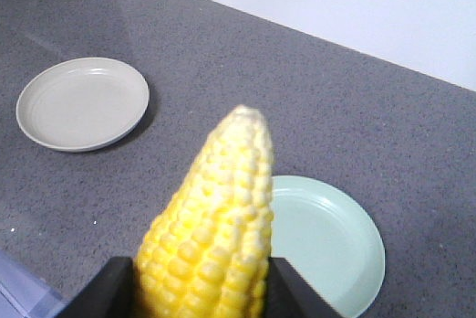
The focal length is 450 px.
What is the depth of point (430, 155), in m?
0.62
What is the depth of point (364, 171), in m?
0.61
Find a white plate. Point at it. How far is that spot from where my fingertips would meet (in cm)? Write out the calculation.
Where the fingertips would meet: pixel (201, 290), depth ≈ 12.0 cm
White plate: pixel (83, 102), depth ≈ 70.9 cm
Ahead = object depth - fingertip depth = 70.9 - 12.0 = 58.9 cm
Right of the fingertips ≈ -18.6 cm
Down from the fingertips ≈ -14.9 cm
Straight-line distance = √(ahead² + right² + down²) = √(58.9² + (-18.6)² + (-14.9)²) = 63.5 cm
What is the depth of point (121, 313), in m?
0.10
